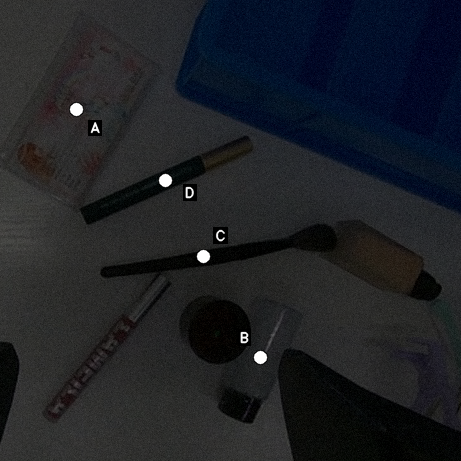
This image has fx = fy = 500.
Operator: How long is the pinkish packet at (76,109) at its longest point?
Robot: Lengthwise, the pinkish packet at (76,109) comes in at around 11.5 centimetres.
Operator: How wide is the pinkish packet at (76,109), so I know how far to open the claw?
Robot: The estimated width of the pinkish packet at (76,109) is 6.3 centimetres.
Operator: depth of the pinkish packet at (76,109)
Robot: Along the camera's viewing axis, the pinkish packet at (76,109) is 32.9 centimetres out.
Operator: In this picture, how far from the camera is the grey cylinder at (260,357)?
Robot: The depth of the grey cylinder at (260,357) is 35.7 centimetres.
